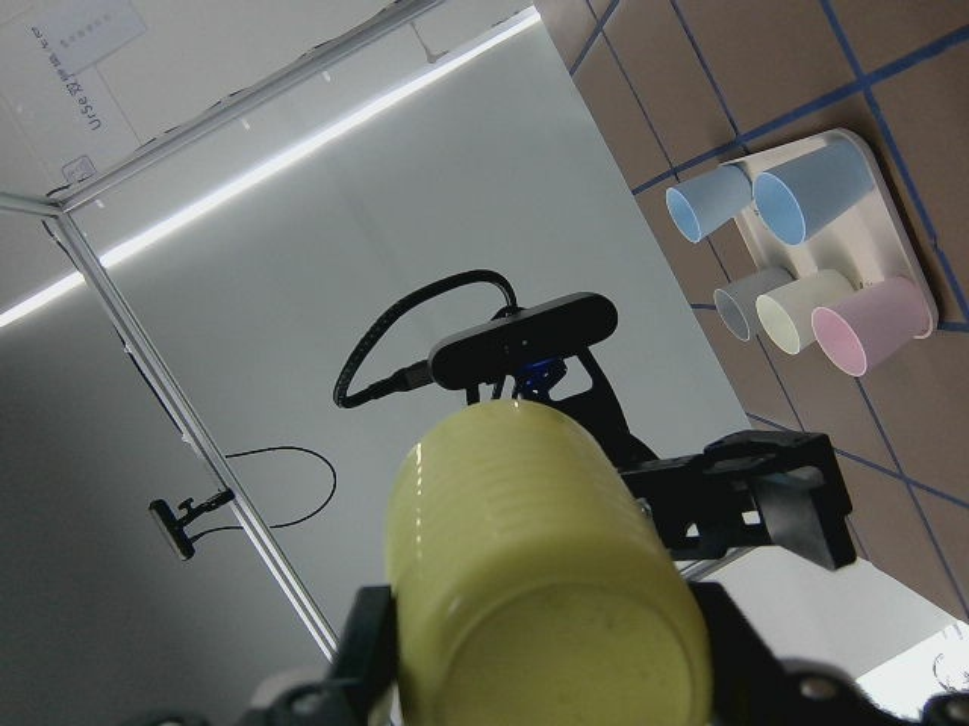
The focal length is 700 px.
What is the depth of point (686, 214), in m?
0.88
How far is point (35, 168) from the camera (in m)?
2.22
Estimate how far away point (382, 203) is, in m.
2.30
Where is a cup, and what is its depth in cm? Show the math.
Position in the image: (809, 189)
Edges: (799, 156), (828, 223)
Span in pixels = √((828 − 799)² + (223 − 156)²) = 73 px
Actual span ≈ 6.6 cm
Depth = focal length × actual span / span in pixels = 700 × 6.6 / 73 = 63.3 cm
